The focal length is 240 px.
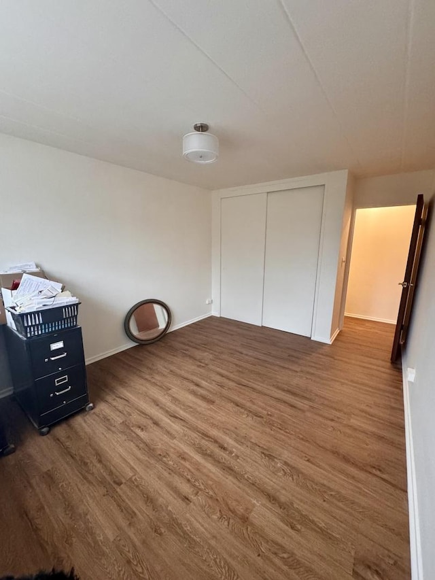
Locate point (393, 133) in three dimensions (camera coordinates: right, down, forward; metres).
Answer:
(1.44, -1.28, 1.94)

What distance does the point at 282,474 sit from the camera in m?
1.52

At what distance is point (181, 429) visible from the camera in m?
1.87

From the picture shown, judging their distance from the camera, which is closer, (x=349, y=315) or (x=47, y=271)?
(x=47, y=271)

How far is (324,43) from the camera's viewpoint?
3.57 ft

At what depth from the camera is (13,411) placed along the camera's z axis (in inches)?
81.7

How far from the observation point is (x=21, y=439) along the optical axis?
177 centimetres

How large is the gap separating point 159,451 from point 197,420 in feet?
1.27

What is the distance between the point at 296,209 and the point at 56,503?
3814 millimetres

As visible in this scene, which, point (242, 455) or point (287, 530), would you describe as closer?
point (287, 530)

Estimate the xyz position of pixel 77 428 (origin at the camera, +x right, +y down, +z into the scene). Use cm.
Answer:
(-111, 109, 188)

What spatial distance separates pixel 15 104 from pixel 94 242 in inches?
52.5

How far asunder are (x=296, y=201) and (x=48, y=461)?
3.83 m

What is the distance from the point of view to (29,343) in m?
1.72

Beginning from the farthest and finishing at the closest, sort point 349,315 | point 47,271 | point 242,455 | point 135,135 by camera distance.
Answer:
point 349,315, point 47,271, point 135,135, point 242,455

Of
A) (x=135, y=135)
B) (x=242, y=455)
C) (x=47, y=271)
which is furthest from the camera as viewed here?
(x=47, y=271)

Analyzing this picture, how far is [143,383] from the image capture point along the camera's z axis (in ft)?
8.09

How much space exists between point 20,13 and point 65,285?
210 centimetres

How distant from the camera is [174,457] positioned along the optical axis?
1.63m

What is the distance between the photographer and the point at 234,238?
4.16 m

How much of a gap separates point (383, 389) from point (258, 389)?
4.12 feet

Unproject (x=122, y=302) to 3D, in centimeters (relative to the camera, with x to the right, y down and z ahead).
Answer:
(-127, 17, 314)

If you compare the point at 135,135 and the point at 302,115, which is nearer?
the point at 302,115
